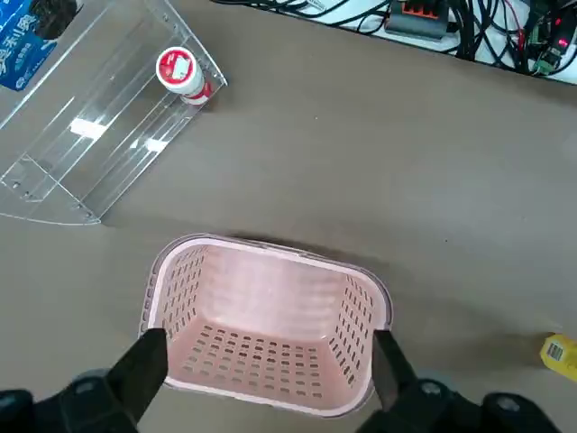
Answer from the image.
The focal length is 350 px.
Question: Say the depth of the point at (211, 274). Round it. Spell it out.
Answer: Fifty-nine centimetres.

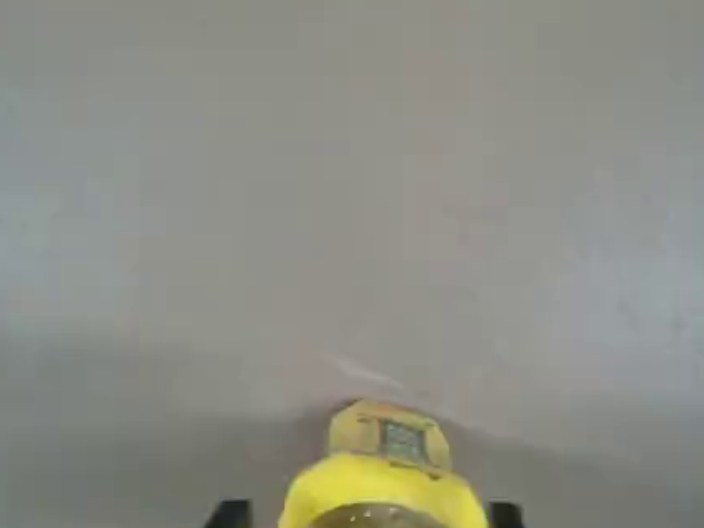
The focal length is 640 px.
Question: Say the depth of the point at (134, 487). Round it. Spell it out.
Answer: Thirty-three centimetres.

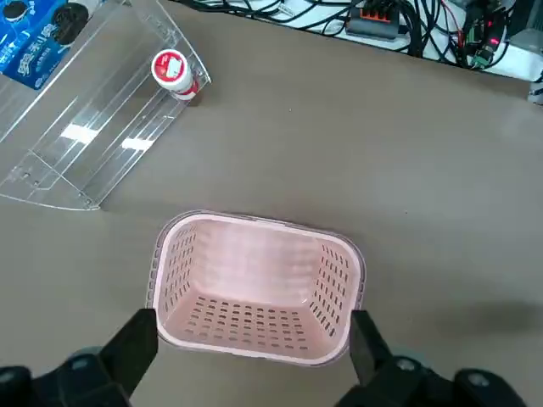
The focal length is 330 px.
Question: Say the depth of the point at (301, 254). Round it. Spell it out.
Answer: Sixty-four centimetres.

